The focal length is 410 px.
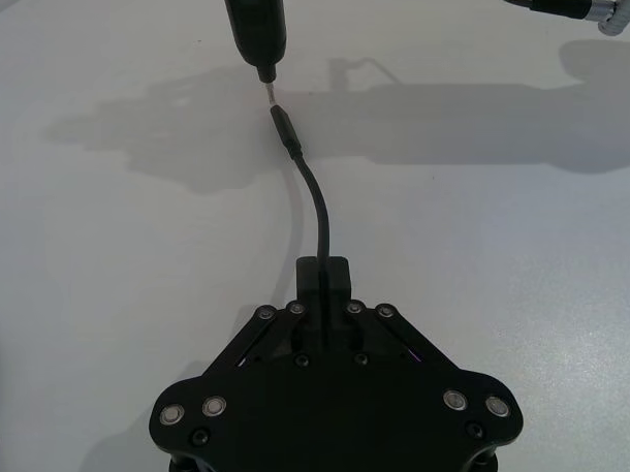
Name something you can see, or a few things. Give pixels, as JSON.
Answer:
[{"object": "data cable", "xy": [319, 212]}]

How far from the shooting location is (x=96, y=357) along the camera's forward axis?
7.88 inches

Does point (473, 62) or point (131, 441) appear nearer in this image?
point (131, 441)

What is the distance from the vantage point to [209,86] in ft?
0.918

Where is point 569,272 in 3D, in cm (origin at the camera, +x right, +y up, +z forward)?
(12.9, -1.8, 20.6)

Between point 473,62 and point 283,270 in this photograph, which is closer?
point 283,270

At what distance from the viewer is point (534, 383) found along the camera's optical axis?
18.1 centimetres

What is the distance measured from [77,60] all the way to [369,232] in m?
0.255

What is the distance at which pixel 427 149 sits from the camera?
0.246 metres

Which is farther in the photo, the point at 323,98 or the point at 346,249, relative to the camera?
the point at 323,98

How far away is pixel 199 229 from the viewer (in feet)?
0.764

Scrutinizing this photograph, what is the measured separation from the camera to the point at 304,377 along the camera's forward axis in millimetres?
108

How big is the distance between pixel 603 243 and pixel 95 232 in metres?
0.282

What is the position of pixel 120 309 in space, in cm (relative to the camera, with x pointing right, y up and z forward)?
(-10.4, -3.9, 21.4)

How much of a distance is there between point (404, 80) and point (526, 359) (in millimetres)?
187

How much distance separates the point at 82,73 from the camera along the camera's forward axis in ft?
0.955

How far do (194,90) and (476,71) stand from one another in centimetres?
19.2

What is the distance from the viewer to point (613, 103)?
0.257 metres
